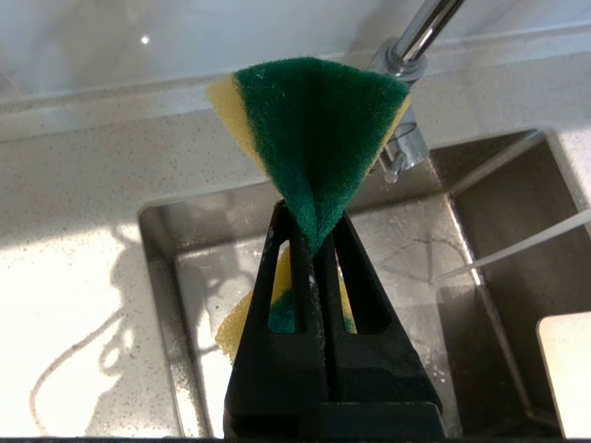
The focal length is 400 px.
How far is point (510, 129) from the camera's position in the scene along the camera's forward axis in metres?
0.517

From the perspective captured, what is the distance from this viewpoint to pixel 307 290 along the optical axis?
9.0 centimetres

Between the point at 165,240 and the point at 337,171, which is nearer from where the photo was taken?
the point at 337,171

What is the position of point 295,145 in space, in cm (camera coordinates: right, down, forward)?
(0.0, -1.7, 9.0)

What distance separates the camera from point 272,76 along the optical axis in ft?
0.284

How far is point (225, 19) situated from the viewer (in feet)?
1.086

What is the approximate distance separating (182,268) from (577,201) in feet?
1.724

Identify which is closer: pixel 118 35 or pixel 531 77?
pixel 118 35

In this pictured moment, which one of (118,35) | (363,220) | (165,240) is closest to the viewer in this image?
(118,35)

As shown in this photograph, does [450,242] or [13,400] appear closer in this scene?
[13,400]

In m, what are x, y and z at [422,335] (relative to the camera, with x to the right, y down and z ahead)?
(0.194, 0.176, 0.623)

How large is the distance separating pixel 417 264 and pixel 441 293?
0.190 feet

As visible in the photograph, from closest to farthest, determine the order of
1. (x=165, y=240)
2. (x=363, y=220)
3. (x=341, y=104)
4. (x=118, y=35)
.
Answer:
(x=341, y=104), (x=118, y=35), (x=165, y=240), (x=363, y=220)

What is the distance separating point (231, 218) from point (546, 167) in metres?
0.409

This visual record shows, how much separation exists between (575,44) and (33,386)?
734 millimetres

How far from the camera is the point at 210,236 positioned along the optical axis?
0.554m

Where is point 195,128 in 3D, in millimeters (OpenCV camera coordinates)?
(-107, -99, 422)

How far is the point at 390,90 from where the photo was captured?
0.086m

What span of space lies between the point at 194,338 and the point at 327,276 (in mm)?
519

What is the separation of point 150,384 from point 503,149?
1.738 feet

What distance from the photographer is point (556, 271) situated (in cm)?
53.3

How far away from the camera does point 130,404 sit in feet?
1.099

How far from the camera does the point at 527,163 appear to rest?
0.546 meters
